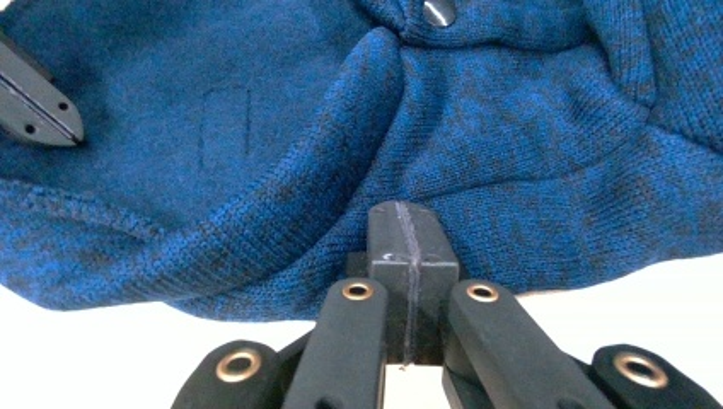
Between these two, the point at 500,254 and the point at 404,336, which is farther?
the point at 500,254

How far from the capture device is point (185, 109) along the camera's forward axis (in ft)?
0.474

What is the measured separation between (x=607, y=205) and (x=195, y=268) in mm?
121

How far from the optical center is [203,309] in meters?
0.099

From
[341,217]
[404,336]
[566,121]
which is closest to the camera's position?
[404,336]

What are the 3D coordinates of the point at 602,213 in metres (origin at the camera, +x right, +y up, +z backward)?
(0.076, -0.003, -0.115)

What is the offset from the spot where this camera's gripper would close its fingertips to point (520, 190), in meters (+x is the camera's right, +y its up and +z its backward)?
(0.044, 0.011, -0.010)

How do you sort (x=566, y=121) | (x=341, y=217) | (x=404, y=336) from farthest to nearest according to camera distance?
(x=566, y=121) → (x=341, y=217) → (x=404, y=336)

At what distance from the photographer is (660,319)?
104 mm

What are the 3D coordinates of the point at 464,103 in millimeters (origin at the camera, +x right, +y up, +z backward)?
(38, 37, -135)

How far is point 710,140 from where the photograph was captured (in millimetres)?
113

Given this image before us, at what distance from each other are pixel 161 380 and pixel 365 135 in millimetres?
98

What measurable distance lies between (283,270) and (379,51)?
8.2 centimetres

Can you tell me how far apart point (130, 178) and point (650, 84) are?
0.605 feet

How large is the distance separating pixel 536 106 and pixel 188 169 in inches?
4.99

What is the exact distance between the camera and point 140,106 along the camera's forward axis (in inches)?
5.79

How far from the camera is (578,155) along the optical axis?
0.124m

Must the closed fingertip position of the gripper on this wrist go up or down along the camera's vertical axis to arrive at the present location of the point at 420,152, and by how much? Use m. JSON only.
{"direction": "up", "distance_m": 0.025}

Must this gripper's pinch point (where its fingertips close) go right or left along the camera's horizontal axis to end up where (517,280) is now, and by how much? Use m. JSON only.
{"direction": "right", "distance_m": 0.036}

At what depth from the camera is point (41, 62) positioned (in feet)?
0.498

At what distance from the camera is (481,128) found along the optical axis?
0.129m

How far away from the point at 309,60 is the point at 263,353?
12.1 centimetres

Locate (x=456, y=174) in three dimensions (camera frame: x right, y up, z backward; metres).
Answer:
(0.032, 0.010, -0.124)

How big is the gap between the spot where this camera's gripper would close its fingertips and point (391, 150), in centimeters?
3.0

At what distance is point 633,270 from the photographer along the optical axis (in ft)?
0.359

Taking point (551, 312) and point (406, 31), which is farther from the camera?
point (406, 31)

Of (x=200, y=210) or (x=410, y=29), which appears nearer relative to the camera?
(x=200, y=210)
